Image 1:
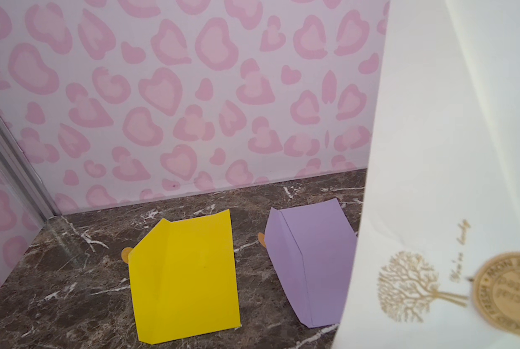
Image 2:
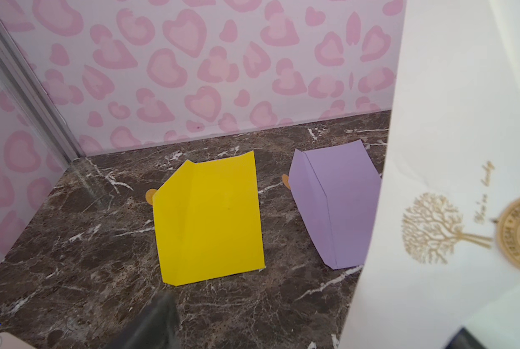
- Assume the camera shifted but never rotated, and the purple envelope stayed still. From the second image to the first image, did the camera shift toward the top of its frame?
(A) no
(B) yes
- B
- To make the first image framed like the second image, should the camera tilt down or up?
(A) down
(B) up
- A
